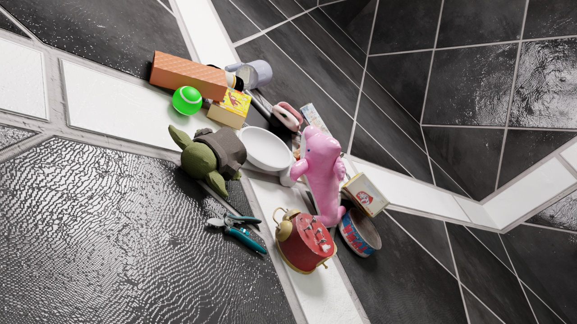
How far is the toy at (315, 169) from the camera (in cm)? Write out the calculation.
Edges: (317, 128), (317, 219)
Physical size ≈ 22.8 cm
Apparent size = 219 - 128 = 91 px
Focal length ≈ 410 px
Depth = focal length * physical size / apparent size = 410 * 22.8 / 91 = 102.7 cm
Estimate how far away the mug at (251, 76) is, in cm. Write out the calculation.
Edges: (225, 70), (266, 61)
Physical size ≈ 12.9 cm
Apparent size = sqrt((266 - 225)^2 + (70 - 61)^2) = 42 px
Depth = focal length * physical size / apparent size = 410 * 12.9 / 42 = 125.9 cm
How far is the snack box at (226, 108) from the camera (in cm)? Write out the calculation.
Edges: (211, 101), (246, 115)
Physical size ≈ 9.8 cm
Apparent size = sqrt((246 - 211)^2 + (115 - 101)^2) = 38 px
Depth = focal length * physical size / apparent size = 410 * 9.8 / 38 = 105.7 cm
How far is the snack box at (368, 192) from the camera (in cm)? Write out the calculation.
Edges: (350, 179), (380, 212)
Physical size ≈ 12.5 cm
Apparent size = sqrt((380 - 350)^2 + (212 - 179)^2) = 45 px
Depth = focal length * physical size / apparent size = 410 * 12.5 / 45 = 113.9 cm
